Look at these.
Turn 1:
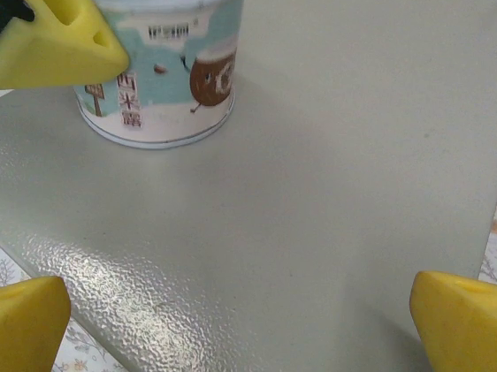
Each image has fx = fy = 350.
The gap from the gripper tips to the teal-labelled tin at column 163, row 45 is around 3.1 inches.
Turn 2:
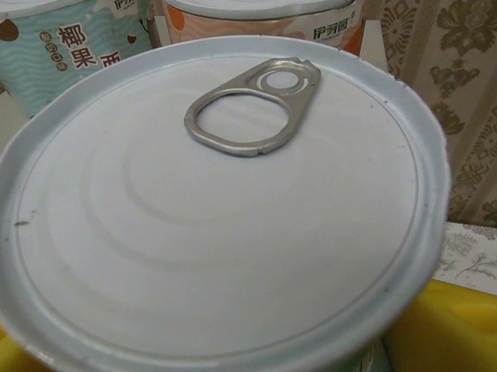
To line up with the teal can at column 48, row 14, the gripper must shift left.
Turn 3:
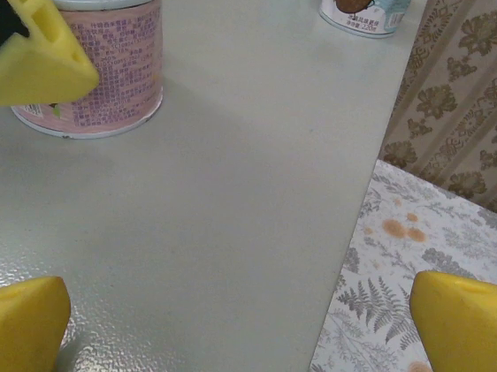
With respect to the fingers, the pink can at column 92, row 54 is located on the left.
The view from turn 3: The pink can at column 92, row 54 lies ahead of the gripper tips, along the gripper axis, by 2.7 inches.
